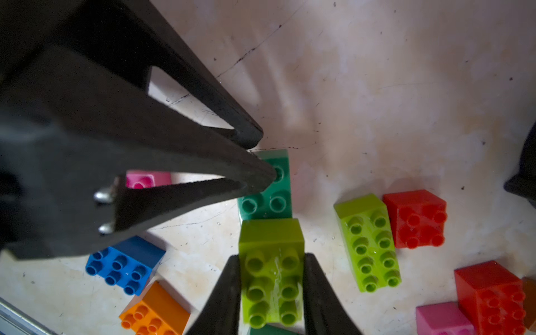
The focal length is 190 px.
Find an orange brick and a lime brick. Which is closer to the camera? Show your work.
Orange brick: at (153, 314), depth ≈ 16.1 cm
Lime brick: at (363, 218), depth ≈ 13.0 cm
Compare the depths: 13.0 < 16.1
Answer: lime brick
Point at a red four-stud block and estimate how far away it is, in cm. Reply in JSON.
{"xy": [417, 214], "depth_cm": 12.5}
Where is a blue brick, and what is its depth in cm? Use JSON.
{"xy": [127, 262], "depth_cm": 14.9}
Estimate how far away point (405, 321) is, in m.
0.175
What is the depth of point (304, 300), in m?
0.069
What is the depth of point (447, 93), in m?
0.125
